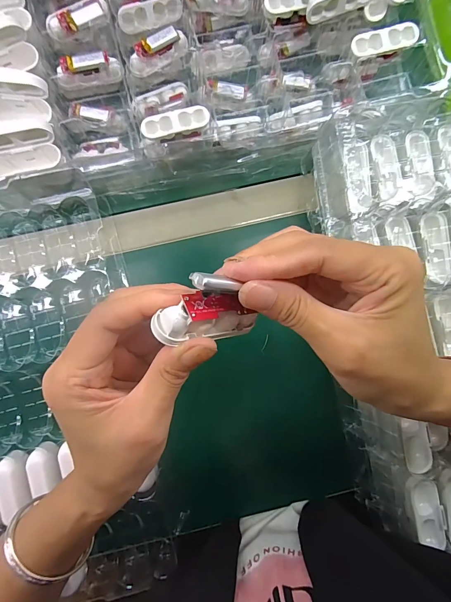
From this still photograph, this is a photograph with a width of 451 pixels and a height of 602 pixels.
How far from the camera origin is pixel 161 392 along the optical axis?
15.8cm

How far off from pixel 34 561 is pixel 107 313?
0.183 meters

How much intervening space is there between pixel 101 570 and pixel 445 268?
17.33 inches

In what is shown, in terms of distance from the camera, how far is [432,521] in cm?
27.3

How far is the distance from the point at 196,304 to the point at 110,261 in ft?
0.713

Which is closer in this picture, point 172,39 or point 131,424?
point 131,424

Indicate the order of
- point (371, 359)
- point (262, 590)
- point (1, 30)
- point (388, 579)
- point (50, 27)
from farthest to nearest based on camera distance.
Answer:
point (50, 27)
point (1, 30)
point (262, 590)
point (388, 579)
point (371, 359)

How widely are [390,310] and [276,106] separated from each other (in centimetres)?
27.9

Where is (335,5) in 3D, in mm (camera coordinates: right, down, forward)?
(102, -273, 293)

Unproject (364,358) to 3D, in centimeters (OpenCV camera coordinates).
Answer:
(6.3, 2.6, 14.3)

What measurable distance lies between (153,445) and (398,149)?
31.7cm

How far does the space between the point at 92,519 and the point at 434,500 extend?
0.272 metres

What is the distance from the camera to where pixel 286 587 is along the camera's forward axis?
8.35 inches

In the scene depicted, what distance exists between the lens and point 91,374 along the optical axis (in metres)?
0.159

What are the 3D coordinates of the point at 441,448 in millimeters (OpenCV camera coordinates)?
(199, 135, 291)

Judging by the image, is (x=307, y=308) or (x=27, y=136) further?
(x=27, y=136)

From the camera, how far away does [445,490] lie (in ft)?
0.891

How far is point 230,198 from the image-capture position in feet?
1.138

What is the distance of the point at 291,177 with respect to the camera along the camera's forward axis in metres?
0.342

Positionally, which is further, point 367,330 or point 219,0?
point 219,0

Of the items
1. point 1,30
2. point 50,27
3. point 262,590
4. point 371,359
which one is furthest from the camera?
point 50,27

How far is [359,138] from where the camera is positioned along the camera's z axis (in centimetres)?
28.8

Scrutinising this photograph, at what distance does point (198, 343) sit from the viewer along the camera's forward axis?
149 mm
